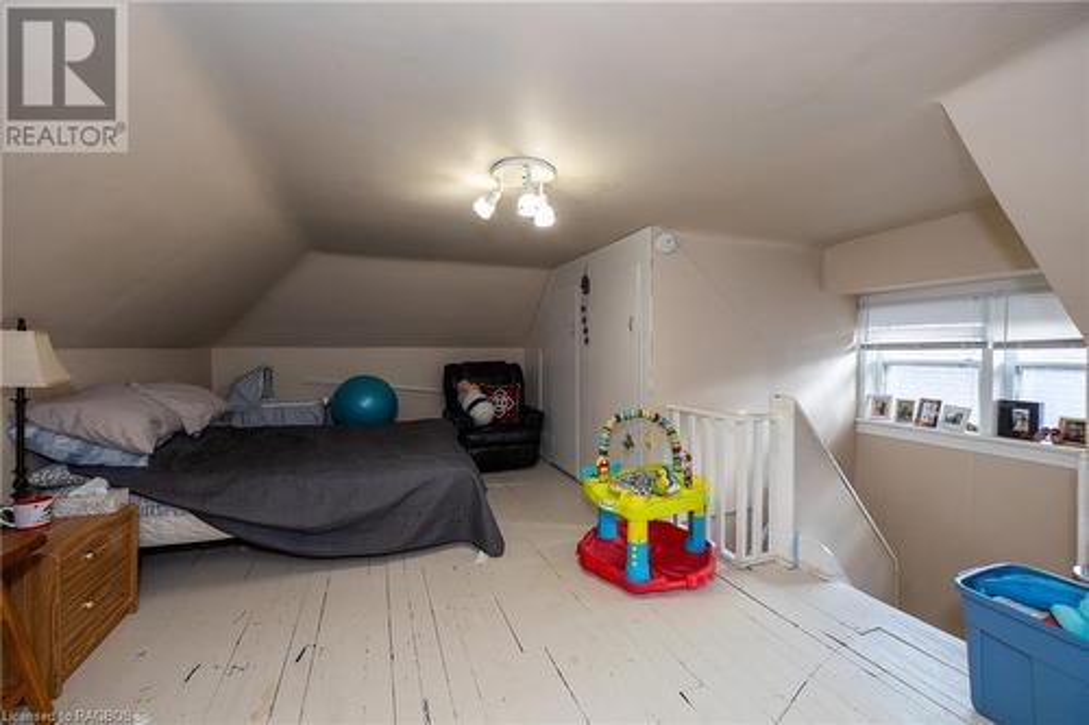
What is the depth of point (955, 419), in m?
3.31
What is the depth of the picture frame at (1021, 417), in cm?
294.9
